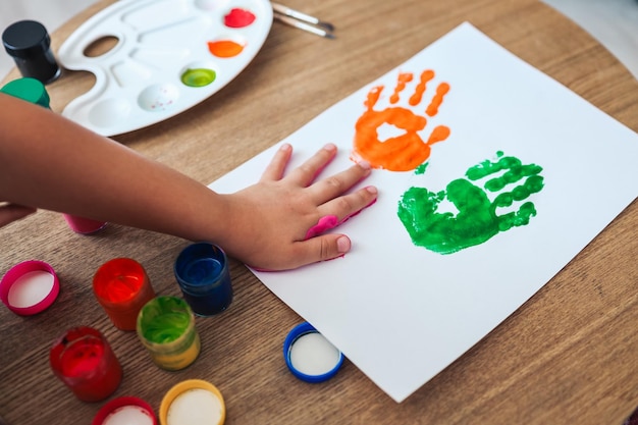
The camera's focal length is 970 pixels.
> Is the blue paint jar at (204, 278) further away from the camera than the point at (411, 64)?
No
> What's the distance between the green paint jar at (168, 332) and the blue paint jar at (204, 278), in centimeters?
4.6
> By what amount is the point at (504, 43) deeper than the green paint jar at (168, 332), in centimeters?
21.4
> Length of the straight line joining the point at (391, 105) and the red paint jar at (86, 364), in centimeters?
33.5
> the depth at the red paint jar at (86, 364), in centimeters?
61.9
